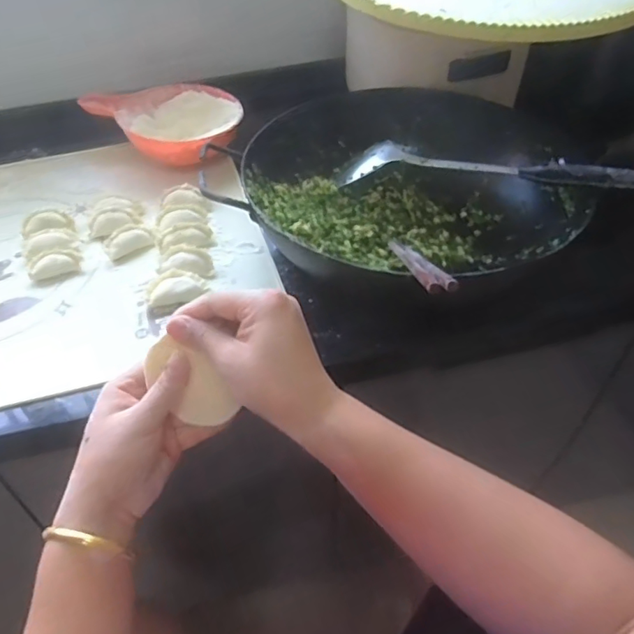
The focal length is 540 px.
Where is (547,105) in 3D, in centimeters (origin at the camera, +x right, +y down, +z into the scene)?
(32.8, -30.8, 79.7)

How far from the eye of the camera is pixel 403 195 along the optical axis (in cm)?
63.0

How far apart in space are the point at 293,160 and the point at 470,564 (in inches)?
19.31

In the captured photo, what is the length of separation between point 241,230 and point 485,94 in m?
0.36

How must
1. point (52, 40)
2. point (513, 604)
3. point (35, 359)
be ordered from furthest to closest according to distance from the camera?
point (52, 40) > point (35, 359) > point (513, 604)

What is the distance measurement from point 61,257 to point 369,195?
14.01 inches

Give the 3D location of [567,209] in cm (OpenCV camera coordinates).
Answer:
(25.0, -11.1, 56.8)

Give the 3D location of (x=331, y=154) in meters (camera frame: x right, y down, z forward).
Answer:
(0.016, -0.206, 0.674)

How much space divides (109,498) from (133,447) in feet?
0.10

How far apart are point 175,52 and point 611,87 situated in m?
0.69

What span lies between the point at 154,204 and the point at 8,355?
25.9 cm

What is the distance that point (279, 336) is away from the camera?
1.038 feet

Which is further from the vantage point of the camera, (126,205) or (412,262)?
(126,205)

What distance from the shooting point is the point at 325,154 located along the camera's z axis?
2.205ft

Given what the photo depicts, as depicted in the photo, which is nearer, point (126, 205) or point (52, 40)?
point (126, 205)

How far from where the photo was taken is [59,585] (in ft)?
0.99

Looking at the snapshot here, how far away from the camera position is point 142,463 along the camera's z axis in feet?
1.09

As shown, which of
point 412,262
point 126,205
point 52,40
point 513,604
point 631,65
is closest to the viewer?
point 513,604

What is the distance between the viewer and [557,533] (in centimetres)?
31.1

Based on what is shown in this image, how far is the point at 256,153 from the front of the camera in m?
0.64

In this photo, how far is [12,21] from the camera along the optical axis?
77.2 centimetres

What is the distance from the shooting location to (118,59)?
89.2 centimetres
